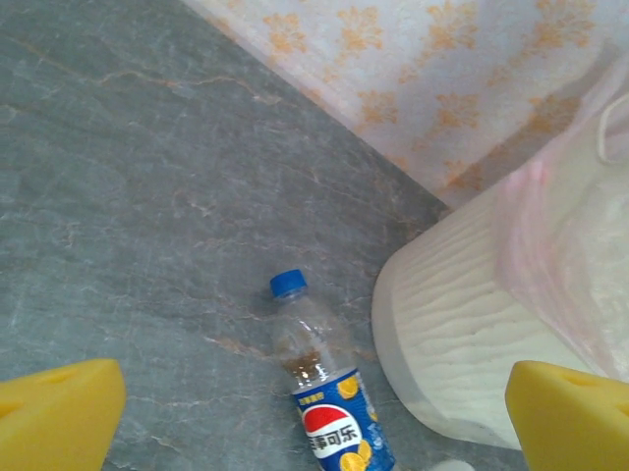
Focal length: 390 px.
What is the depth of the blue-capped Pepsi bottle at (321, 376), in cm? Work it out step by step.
Real size ≈ 5.3 cm
Edge pixels: (293, 387), (355, 365)
Size in the image = √((355 − 293)² + (387 − 365)²) = 66 px
Depth = focal length × real size ÷ size in the image = 390 × 5.3 ÷ 66 = 31.3 cm
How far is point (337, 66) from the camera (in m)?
0.460
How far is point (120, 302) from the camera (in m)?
0.300
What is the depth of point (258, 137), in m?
0.424
